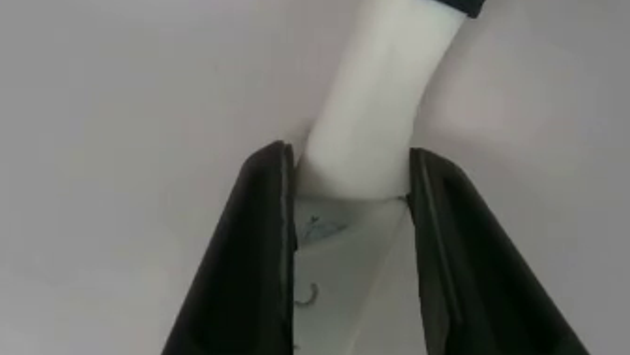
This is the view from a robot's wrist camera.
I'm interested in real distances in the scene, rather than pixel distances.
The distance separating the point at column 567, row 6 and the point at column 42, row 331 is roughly 16 cm.
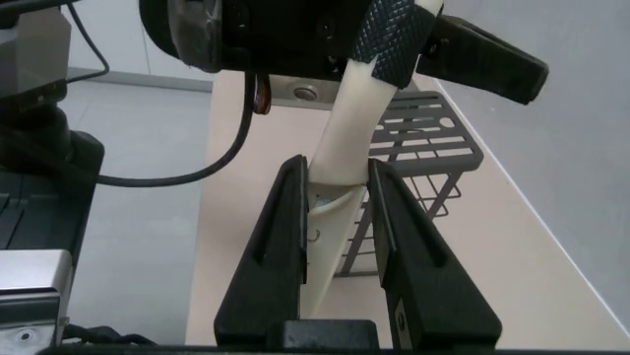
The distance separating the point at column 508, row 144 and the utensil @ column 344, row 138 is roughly 67 cm.
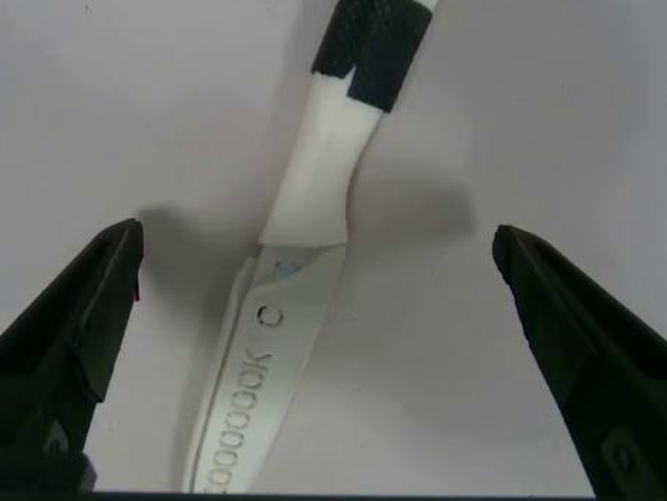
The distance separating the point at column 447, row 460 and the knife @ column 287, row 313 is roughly 8 cm.
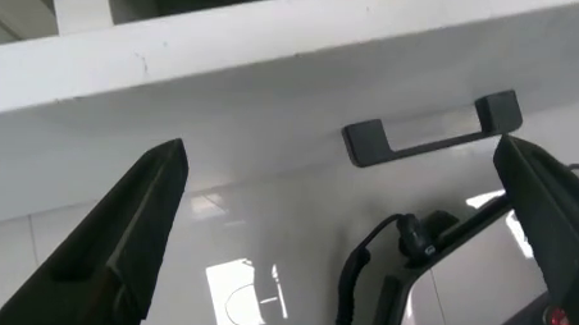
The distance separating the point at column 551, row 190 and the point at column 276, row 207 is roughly 57 cm.
